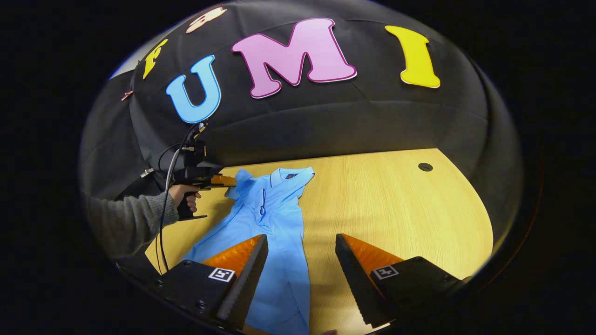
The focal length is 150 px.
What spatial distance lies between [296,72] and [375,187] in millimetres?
440

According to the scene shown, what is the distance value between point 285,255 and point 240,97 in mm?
547

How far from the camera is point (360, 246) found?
0.351 ft

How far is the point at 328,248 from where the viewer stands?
25.3 cm

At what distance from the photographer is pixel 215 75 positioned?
1.199 feet

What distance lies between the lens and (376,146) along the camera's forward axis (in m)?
0.49

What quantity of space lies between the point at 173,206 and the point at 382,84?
0.65 m

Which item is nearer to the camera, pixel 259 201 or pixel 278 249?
pixel 278 249

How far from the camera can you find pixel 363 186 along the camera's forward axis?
378mm

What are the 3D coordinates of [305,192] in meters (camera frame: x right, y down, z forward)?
(0.020, 0.070, 0.429)

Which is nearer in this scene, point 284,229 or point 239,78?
point 284,229

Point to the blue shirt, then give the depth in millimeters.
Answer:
[274, 223], 340 millimeters

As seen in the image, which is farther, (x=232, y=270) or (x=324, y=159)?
(x=324, y=159)

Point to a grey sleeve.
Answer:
(130, 218)

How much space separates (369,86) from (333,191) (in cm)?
38.0

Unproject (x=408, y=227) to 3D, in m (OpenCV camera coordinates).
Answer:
(0.223, 0.131, 0.223)

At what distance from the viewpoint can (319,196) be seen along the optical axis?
398mm

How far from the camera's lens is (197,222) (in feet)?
1.41

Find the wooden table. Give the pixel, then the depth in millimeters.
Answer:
(396,204), 285 millimeters

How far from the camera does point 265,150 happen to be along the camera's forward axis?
61.9cm

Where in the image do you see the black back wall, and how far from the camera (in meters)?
[326, 121], 0.474 meters
